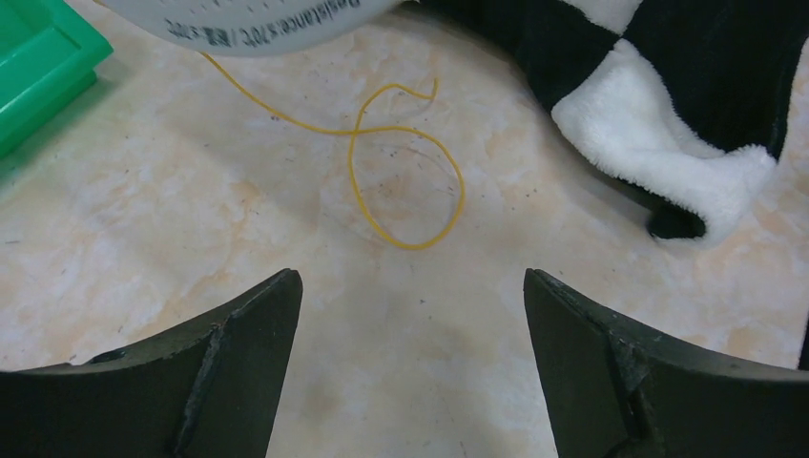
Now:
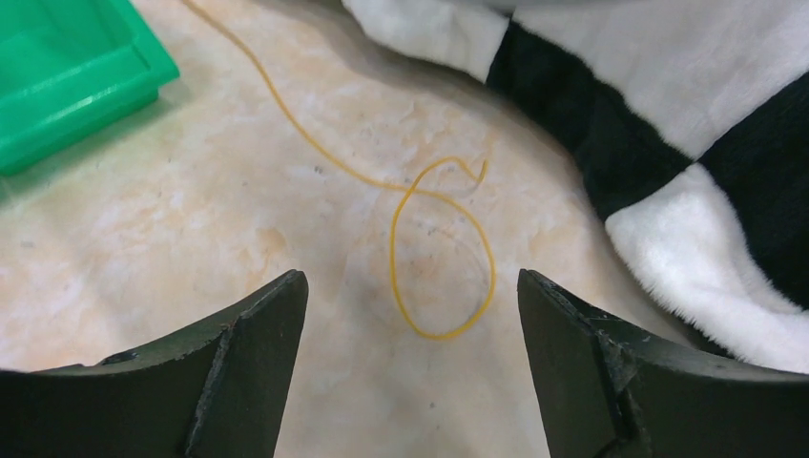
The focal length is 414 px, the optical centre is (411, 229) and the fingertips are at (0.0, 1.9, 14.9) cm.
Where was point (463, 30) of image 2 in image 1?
out of view
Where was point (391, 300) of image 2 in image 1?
[367, 222]
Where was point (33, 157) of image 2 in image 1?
out of view
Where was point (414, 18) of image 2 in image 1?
out of view
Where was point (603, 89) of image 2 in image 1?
out of view
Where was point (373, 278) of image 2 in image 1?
[348, 205]
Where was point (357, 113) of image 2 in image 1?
[301, 56]
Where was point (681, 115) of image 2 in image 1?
out of view
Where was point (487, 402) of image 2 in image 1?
[470, 288]
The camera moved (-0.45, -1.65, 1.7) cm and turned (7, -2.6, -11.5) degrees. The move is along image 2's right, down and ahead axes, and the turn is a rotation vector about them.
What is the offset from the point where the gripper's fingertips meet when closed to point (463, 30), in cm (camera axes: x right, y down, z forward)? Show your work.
In image 1: out of view, so can't triangulate
Depth ≈ 27.4 cm
Right of the camera = (x - centre x) · depth / focal length = (463 - 411) · 27.4 / 414 = 3.4 cm
Down from the camera = (y - centre y) · depth / focal length = (30 - 229) · 27.4 / 414 = -13.2 cm
From the fingertips = (right, down, depth) - fingertips = (3.4, -13.2, 27.4) - (0.0, 1.9, 14.9) = (3.4, -15.1, 12.5) cm
If I closed now, would that point be between the fingertips? no
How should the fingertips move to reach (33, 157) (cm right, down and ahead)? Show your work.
In image 1: out of view, so can't triangulate
Depth ≈ 24.1 cm
Right of the camera ≈ -22.3 cm
Down from the camera ≈ -4.2 cm
From the fingertips = (right, down, depth) - fingertips = (-22.3, -4.2, 24.1) - (0.0, 1.9, 14.9) = (-22.3, -6.1, 9.2) cm
If I closed now, would that point be between the fingertips? no
